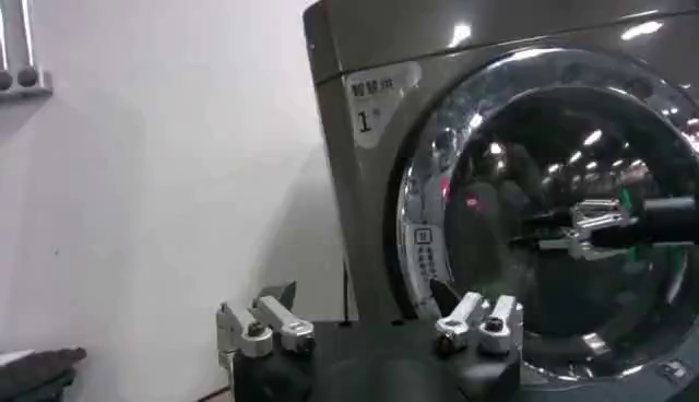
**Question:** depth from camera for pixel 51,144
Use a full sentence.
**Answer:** In camera coordinates, pixel 51,144 has a depth of 137.0 cm.

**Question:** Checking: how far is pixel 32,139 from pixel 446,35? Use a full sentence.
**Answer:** The distance separating pixel 32,139 and pixel 446,35 is roughly 159.3 cm.

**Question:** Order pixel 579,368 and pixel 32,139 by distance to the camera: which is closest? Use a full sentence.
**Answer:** In the comparison between pixel 579,368 and pixel 32,139, the closer to the camera is pixel 579,368.

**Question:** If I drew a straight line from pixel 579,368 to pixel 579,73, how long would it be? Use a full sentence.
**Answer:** As the crow flies, pixel 579,368 to pixel 579,73 is 44.8 cm.

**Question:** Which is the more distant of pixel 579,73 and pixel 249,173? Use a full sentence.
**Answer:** Of the two, pixel 579,73 and pixel 249,173, the farther is pixel 249,173.

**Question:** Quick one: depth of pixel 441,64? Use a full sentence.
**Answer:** Along the camera's viewing axis, pixel 441,64 is 56.5 cm out.

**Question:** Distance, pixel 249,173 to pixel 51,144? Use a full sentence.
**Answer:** Between pixel 249,173 and pixel 51,144, the distance is 77.8 cm.

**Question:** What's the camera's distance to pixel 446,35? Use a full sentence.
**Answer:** Along the camera's viewing axis, pixel 446,35 is 56.7 cm out.

